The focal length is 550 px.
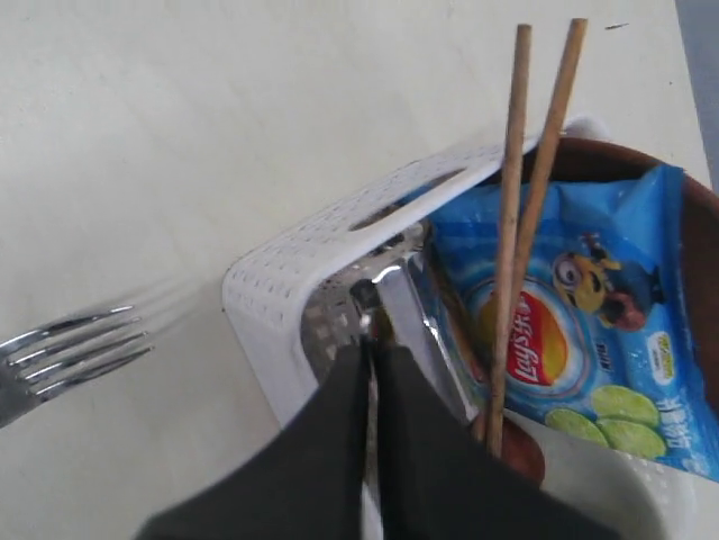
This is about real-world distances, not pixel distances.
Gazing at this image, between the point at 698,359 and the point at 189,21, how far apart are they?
218mm

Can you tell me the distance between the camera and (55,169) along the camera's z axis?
7.52 inches

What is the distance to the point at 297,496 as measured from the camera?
6.2 centimetres

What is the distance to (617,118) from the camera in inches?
14.11

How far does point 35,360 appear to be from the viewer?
0.633 ft

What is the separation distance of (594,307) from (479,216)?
0.175 feet

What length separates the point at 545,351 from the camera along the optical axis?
220mm

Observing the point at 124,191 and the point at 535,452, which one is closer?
the point at 124,191

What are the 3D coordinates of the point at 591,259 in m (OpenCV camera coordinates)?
(0.079, 0.004, 0.190)

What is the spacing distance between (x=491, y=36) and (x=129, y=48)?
0.183 m

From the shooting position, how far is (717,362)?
0.193 metres

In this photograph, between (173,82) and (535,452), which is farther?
(535,452)

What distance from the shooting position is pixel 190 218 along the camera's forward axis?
216 millimetres

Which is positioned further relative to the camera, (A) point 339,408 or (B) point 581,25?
(B) point 581,25

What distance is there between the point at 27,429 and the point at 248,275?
9.2 centimetres

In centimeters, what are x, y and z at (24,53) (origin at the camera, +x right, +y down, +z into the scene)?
(-11.0, -6.4, 18.3)

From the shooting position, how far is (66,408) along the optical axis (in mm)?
200

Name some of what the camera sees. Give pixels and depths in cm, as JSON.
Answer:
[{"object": "brown chopsticks", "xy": [511, 203], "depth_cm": 19.0}, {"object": "steel fork", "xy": [67, 354], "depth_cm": 19.8}, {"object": "white lattice basket", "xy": [282, 282], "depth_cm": 17.0}, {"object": "reddish-brown spoon", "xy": [517, 451], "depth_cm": 26.8}, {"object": "blue crisp bag", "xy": [573, 326], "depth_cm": 20.6}]
